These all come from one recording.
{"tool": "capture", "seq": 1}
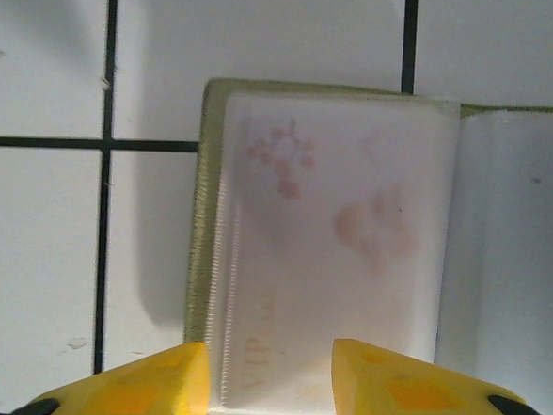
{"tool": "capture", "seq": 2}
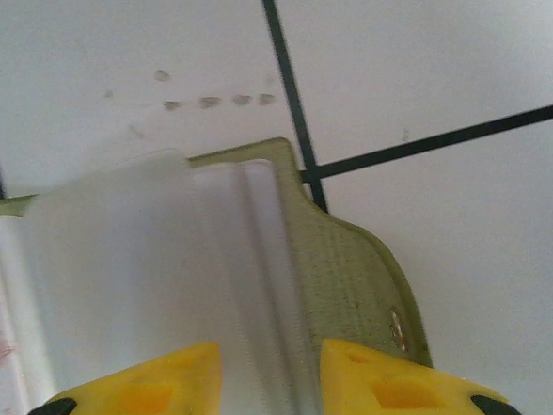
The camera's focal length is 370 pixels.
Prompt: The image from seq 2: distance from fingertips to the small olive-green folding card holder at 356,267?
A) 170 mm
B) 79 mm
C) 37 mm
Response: C)

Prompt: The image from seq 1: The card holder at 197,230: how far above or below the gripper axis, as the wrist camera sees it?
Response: up by 17 mm

